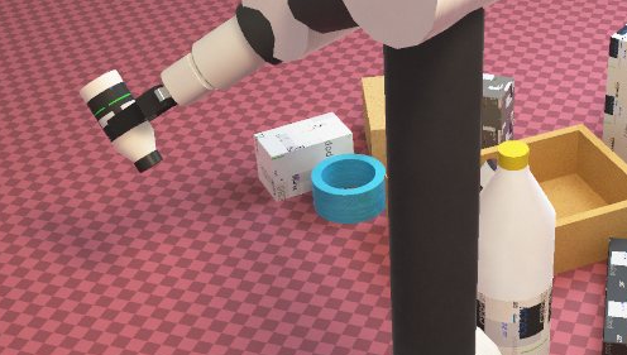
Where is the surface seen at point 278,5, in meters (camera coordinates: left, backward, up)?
(0.034, -1.091, 0.168)

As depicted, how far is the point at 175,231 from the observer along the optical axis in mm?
1541

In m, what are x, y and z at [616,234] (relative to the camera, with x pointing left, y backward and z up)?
(-0.384, -1.396, -0.072)

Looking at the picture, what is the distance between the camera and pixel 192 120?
5.878 ft

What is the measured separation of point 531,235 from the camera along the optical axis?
108.3 cm

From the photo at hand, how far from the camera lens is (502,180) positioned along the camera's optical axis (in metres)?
1.081

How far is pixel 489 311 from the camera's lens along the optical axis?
1143 millimetres

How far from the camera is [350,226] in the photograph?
4.978 feet

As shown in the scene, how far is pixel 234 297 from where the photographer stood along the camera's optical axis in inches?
55.56

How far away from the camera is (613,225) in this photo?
4.549 feet

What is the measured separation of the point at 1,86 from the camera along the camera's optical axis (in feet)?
6.364
